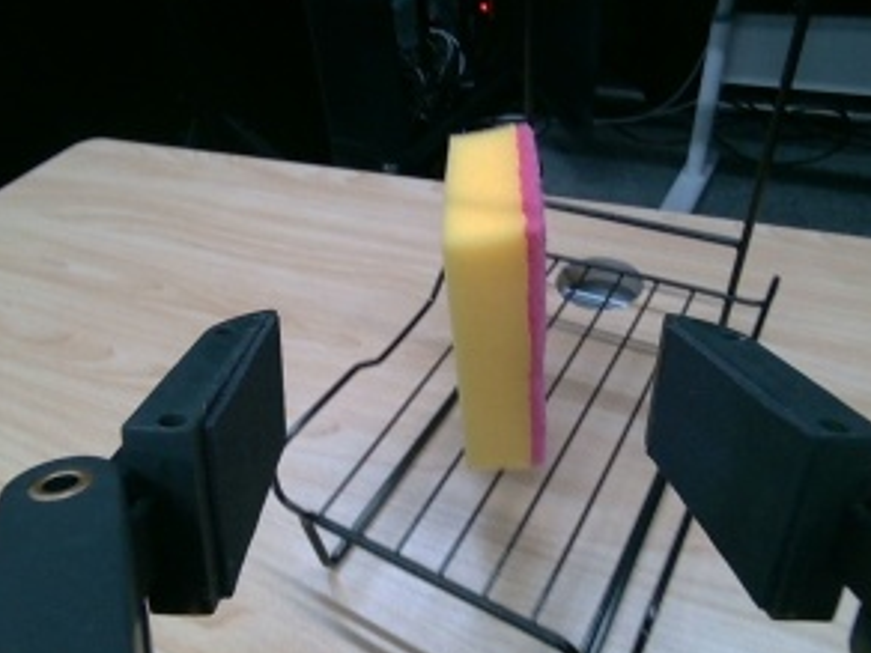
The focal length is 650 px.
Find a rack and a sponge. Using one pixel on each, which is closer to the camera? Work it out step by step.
Rack: at (547, 544), depth: about 26.5 cm
Sponge: at (496, 225), depth: about 18.5 cm
Depths: 18.5 < 26.5
Closer to the camera: sponge
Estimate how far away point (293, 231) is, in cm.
47.4
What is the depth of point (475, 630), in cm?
24.3
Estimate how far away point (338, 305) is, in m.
0.401
